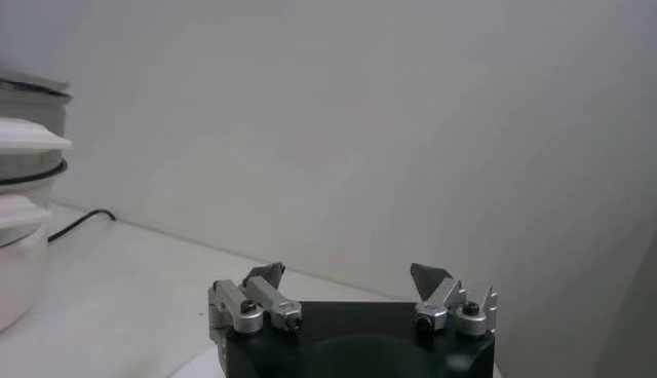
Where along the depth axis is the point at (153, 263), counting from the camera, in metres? That's 0.499 metres.
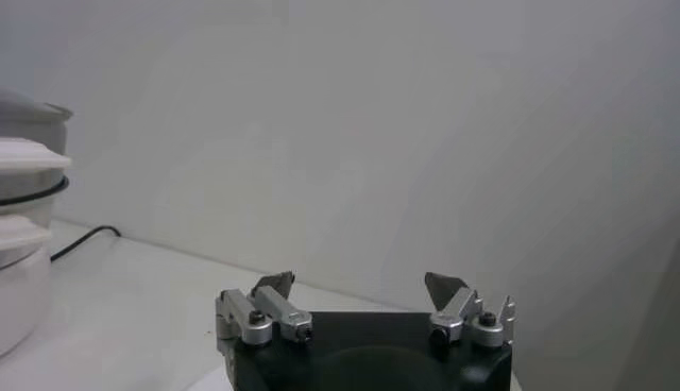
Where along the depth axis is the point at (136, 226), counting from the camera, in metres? That's 0.633 metres.
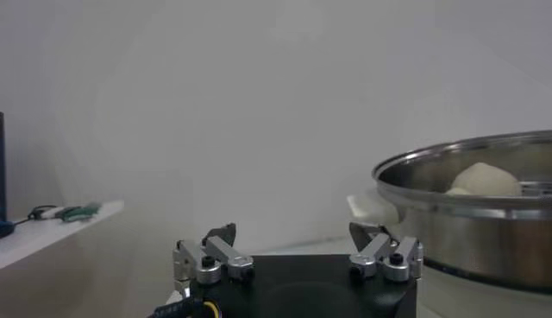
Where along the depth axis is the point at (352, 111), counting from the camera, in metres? That's 0.667 metres.
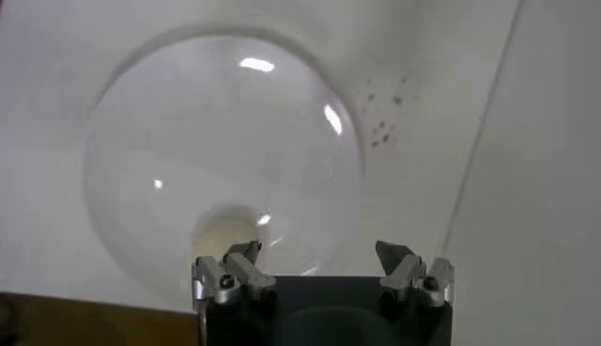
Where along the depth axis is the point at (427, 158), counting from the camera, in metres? That's 0.462 metres.
